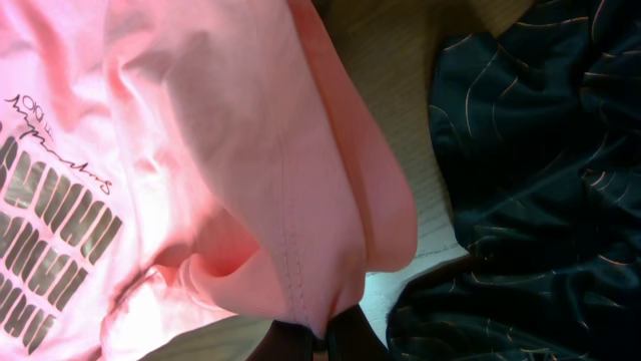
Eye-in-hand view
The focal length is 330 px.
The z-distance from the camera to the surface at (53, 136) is 0.241 m.
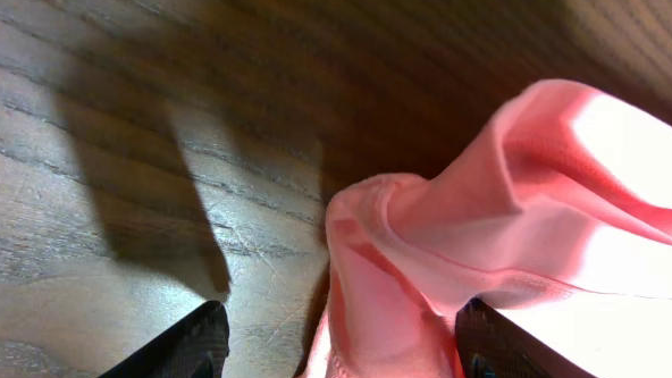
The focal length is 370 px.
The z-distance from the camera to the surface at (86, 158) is 0.076 m.
